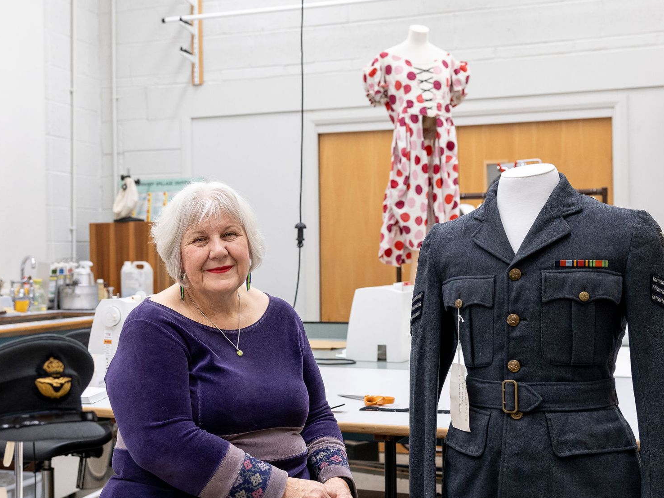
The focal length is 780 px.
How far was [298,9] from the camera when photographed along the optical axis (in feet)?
18.4

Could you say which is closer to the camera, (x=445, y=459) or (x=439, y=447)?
(x=445, y=459)

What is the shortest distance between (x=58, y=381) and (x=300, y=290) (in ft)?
15.1

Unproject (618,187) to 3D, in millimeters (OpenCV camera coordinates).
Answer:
(1837, -392, 5092)

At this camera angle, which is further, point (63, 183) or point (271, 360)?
point (63, 183)

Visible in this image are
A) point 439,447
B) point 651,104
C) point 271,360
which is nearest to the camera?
point 271,360

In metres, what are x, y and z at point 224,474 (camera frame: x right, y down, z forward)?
(-0.20, 0.43, 1.48)

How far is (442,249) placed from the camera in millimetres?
1584

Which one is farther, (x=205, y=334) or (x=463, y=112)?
(x=463, y=112)

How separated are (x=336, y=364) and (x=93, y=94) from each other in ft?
12.8

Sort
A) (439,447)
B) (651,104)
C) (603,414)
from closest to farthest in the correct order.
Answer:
(603,414) < (439,447) < (651,104)

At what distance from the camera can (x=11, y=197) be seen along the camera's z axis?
5.19 metres

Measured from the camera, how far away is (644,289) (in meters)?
1.40

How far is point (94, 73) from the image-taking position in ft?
20.0

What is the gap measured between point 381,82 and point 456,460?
7.97ft

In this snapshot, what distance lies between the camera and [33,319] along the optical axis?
4.52 m

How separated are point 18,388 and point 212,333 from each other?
56 cm

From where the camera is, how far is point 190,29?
588 centimetres

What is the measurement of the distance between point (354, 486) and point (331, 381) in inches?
39.6

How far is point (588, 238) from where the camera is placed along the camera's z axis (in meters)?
1.45

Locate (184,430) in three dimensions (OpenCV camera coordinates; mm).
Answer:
(-282, 346, 1481)

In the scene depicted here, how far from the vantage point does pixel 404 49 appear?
12.0ft

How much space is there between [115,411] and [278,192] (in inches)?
171
